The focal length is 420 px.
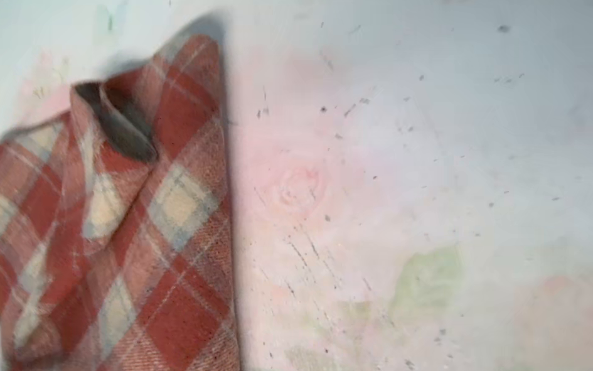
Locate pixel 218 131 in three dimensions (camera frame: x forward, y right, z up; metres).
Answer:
(0.295, -0.057, 0.036)

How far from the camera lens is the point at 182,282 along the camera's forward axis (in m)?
0.279

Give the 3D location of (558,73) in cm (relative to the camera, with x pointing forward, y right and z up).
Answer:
(23.7, 13.3, 5.5)

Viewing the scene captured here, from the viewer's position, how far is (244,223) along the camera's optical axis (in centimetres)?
29.7

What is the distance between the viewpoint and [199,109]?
0.961ft

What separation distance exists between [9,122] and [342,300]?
1.243ft

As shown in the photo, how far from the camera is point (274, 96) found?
29.6cm

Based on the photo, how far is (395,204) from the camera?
10.28 inches

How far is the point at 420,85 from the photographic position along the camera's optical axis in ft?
0.856

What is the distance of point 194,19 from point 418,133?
193mm

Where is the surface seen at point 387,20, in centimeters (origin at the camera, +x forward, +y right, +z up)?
(27.1, 5.5, 9.8)

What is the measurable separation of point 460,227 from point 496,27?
0.106 m

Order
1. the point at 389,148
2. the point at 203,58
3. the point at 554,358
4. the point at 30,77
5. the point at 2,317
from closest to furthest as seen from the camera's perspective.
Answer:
the point at 554,358
the point at 389,148
the point at 203,58
the point at 2,317
the point at 30,77

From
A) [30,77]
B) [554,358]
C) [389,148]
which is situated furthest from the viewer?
[30,77]

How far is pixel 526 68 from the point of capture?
242 mm

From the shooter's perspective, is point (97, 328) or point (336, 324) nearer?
point (336, 324)

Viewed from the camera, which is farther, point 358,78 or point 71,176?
point 71,176

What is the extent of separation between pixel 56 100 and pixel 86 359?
225 mm

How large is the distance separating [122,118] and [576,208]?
0.277 m

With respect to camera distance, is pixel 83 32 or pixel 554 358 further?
pixel 83 32

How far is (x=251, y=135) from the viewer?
30.0 cm

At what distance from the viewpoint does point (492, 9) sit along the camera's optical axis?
250mm

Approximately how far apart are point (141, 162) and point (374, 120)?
0.158 m
